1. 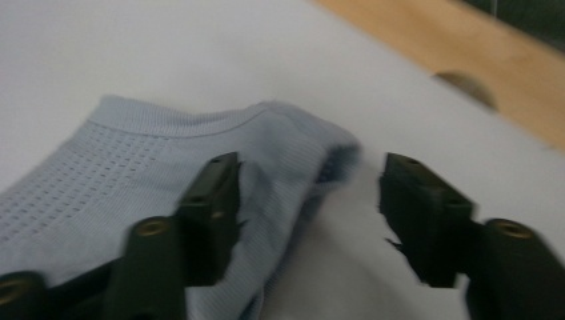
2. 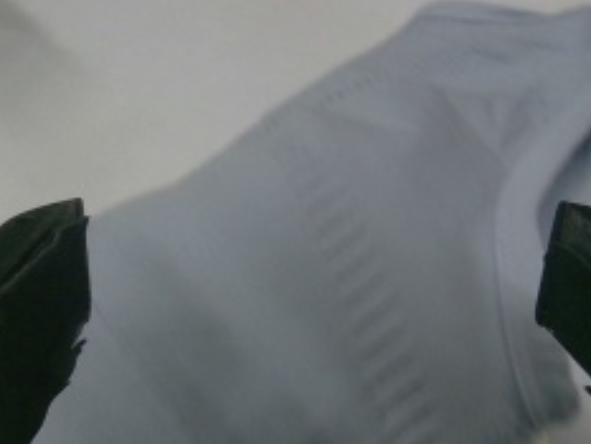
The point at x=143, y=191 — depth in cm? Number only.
24.7
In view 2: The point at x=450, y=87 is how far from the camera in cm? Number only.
24.7
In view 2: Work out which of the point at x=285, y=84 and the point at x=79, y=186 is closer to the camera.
point at x=79, y=186
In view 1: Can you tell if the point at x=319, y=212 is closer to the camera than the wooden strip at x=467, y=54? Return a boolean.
true
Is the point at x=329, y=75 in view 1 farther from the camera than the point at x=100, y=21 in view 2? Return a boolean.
false
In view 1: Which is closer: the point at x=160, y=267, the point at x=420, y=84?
point at x=160, y=267
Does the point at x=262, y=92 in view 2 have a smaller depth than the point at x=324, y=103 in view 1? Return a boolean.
false
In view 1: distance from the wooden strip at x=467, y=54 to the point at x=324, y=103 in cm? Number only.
12.5
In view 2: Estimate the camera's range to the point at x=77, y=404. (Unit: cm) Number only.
17.0
